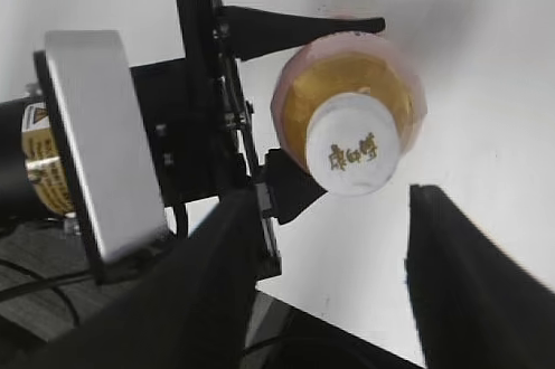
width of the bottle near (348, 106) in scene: 0.06 m
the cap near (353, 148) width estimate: 0.03 m
